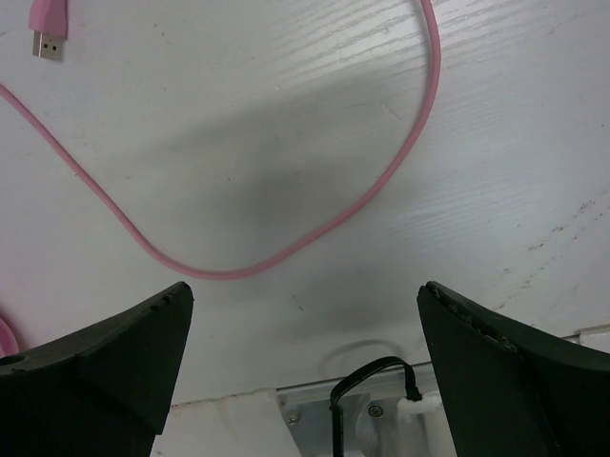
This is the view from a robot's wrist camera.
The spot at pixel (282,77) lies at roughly 0.191 m from the camera.
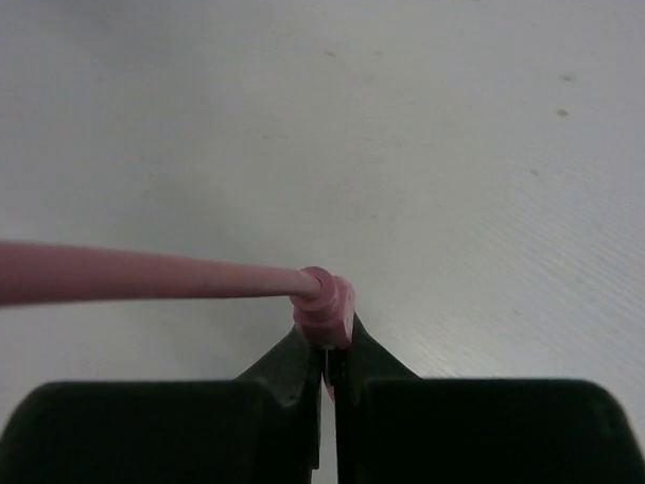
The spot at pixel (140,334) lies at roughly 0.250 m from the camera.
